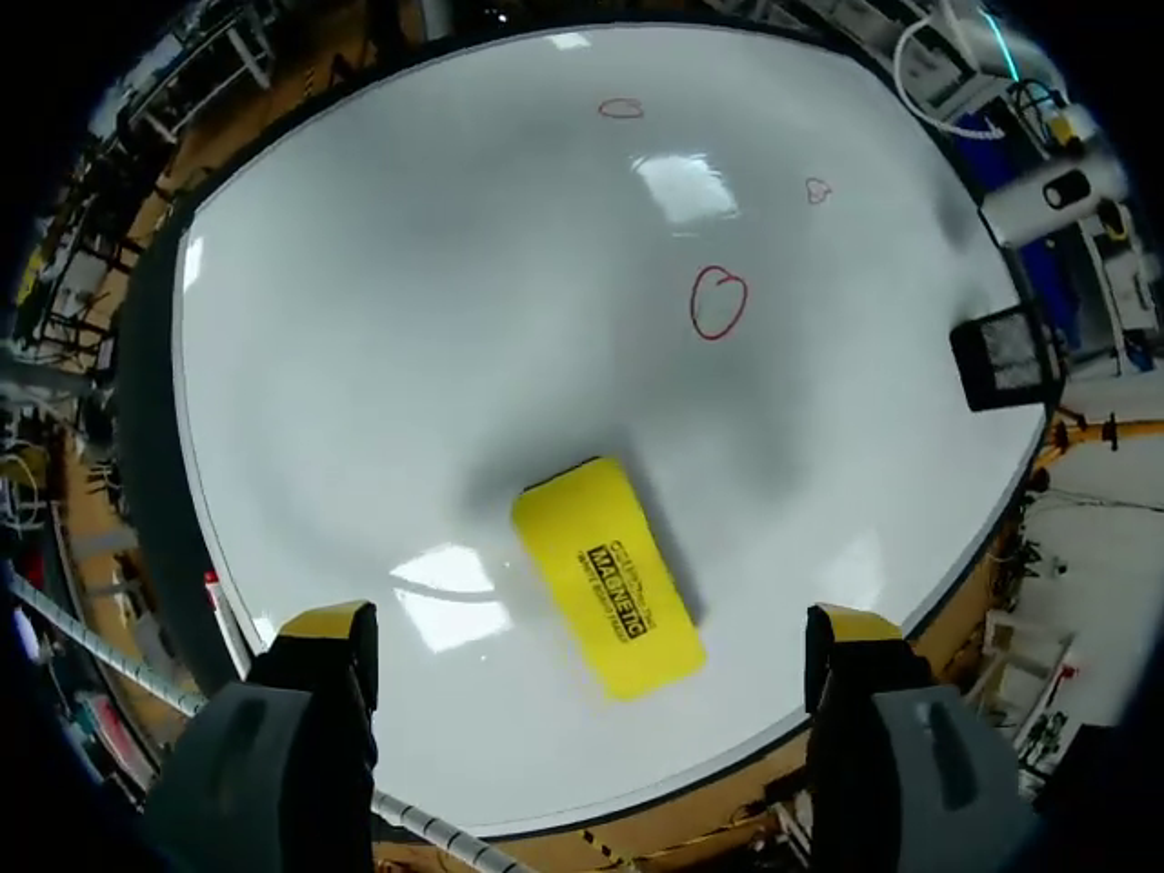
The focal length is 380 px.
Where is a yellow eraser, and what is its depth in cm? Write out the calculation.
Location: (579, 522)
Opposite edges: (558, 604), (661, 557)
Apparent span = sqrt((661 - 558)^2 + (604 - 557)^2) = 113 px
Physical span ≈ 4.7 cm
Distance from the camera = focal length * physical span / apparent span = 380 * 4.7 / 113 = 15.8 cm
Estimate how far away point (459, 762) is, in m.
0.164
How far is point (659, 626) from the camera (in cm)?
15.1
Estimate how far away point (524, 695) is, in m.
0.170
